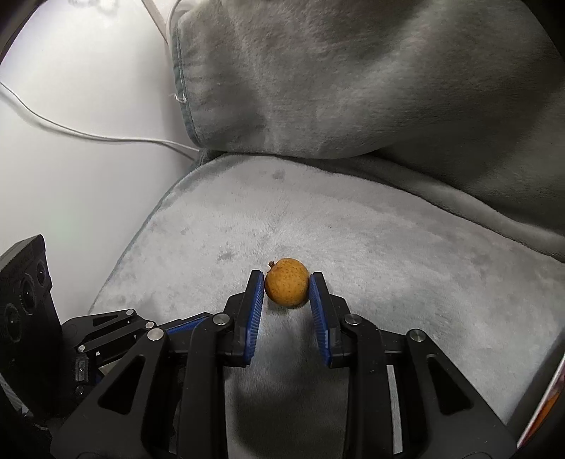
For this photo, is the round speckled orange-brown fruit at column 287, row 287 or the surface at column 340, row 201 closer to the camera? the round speckled orange-brown fruit at column 287, row 287
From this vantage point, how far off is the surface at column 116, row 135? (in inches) around 7.4 in
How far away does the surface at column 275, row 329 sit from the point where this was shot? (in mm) around 126 mm
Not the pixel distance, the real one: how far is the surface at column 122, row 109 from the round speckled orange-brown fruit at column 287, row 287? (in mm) around 269 mm
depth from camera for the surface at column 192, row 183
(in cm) around 25.1 cm
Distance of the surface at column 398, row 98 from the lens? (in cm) around 9.1 cm
